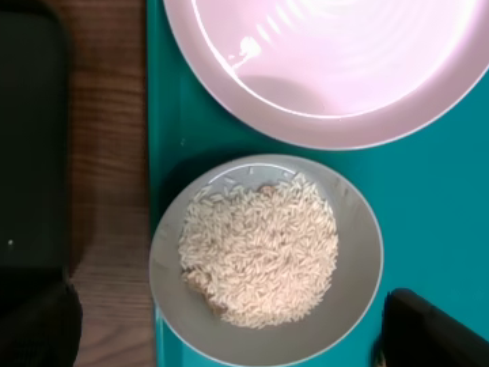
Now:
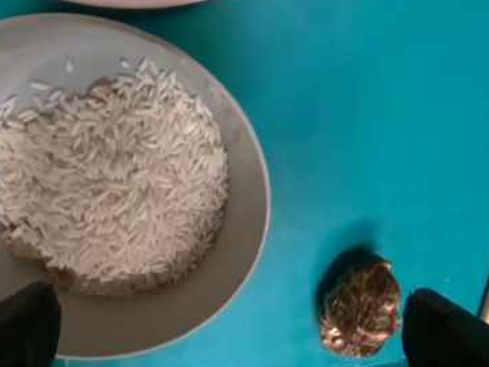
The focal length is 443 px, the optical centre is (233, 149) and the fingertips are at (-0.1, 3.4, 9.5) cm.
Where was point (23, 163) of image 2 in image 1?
[207, 228]
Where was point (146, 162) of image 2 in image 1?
[290, 239]
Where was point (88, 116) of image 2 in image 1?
[258, 204]
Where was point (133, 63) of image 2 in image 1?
[291, 174]
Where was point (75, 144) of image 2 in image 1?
[246, 221]
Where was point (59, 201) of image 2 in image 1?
[229, 257]
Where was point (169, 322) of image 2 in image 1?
[293, 349]
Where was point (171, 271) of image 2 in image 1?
[293, 314]
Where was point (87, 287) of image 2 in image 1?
[234, 319]
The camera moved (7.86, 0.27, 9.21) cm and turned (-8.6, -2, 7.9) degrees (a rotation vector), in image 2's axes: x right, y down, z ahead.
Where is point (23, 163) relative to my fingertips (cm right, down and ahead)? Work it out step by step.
Same point in image 1: (207, 228)
Lens distortion: small
With the camera's turn undone = (207, 228) rotated by (8.6, 2, -7.9) degrees = (229, 163)
Disparity in x = 229 - 23 = 206 px
Pixels from centre = 229 - 233 = -4 px
Depth = (focal length * move right - pixels from centre * move ahead) / disparity = (443 * 7.86 - (-4) * 9.21) / 206 = (3481.98 - (-36.84)) / 206 = 3518.82 / 206 = 17.1 cm
Right of the camera = (x - centre x) * depth / focal length = (23 - 233) * 17.1 / 443 = -8.1 cm
Down from the camera = (y - centre y) * depth / focal length = (163 - 149) * 17.1 / 443 = 0.5 cm
Offset = (right, down, depth) - fingertips = (-8.1, 0.5, 17.1) - (-0.1, 3.4, 9.5) = (-8.0, -2.9, 7.6) cm
Between the fingers? no
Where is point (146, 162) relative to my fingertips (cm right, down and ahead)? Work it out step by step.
Same point in image 1: (290, 239)
Lens distortion: small
With the camera's turn undone = (290, 239) rotated by (8.6, 2, -7.9) degrees = (312, 162)
Disparity in x = 312 - 146 = 166 px
Pixels from centre = 312 - 233 = 79 px
Depth = (focal length * move right - pixels from centre * move ahead) / disparity = (443 * 7.86 - 79 * 9.21) / 166 = (3481.98 - 727.59) / 166 = 2754.39 / 166 = 16.6 cm
Right of the camera = (x - centre x) * depth / focal length = (146 - 233) * 16.6 / 443 = -3.3 cm
Down from the camera = (y - centre y) * depth / focal length = (162 - 149) * 16.6 / 443 = 0.5 cm
Offset = (right, down, depth) - fingertips = (-3.3, 0.5, 16.6) - (-0.1, 3.4, 9.5) = (-3.2, -2.9, 7.1) cm
Between the fingers? no
